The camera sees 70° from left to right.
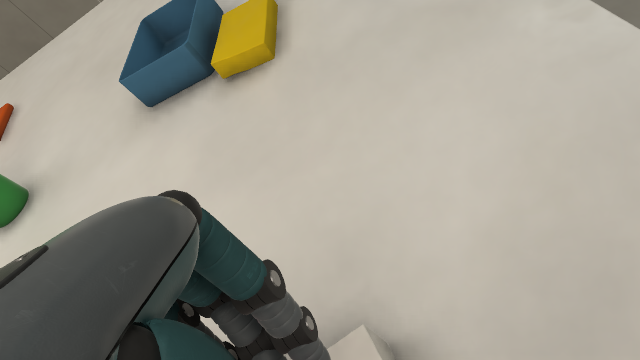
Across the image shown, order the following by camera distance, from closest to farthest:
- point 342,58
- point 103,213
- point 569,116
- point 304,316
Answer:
point 103,213, point 304,316, point 569,116, point 342,58

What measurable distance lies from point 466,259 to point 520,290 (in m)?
0.037

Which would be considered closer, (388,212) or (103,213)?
(103,213)

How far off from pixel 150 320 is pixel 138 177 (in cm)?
48.5

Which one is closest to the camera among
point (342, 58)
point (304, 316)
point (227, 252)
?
point (227, 252)

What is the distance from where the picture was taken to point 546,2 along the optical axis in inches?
14.75

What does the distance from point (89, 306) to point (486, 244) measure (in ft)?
0.812

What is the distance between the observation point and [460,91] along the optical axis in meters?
0.366

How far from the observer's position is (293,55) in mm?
527

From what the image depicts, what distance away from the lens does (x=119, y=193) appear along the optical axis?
0.547 m

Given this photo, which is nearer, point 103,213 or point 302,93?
point 103,213

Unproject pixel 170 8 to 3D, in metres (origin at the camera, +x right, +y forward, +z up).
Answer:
(-0.226, 0.690, 0.260)

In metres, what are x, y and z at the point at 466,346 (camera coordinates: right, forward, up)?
(0.082, 0.256, -0.093)

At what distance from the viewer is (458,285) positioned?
0.278m

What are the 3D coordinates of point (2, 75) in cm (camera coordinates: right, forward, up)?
(-131.6, 188.9, 43.3)

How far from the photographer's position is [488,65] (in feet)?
1.205

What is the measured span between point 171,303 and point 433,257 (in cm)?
21.6

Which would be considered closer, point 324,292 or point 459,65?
point 324,292

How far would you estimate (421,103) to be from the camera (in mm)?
381

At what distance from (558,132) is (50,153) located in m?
0.728

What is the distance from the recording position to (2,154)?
2.771ft

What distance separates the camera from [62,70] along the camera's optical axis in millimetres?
958
